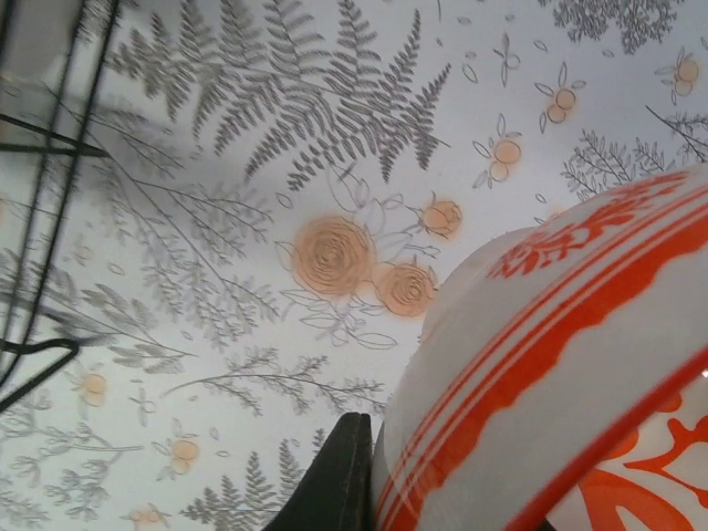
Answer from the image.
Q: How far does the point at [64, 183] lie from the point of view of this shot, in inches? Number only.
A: 9.2
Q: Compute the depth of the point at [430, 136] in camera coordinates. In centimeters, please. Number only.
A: 22.6
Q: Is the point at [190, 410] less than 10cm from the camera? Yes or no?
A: No.
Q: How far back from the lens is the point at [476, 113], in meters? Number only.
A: 0.224
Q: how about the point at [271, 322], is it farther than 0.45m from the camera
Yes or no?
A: No.
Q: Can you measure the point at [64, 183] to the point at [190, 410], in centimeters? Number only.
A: 12.8
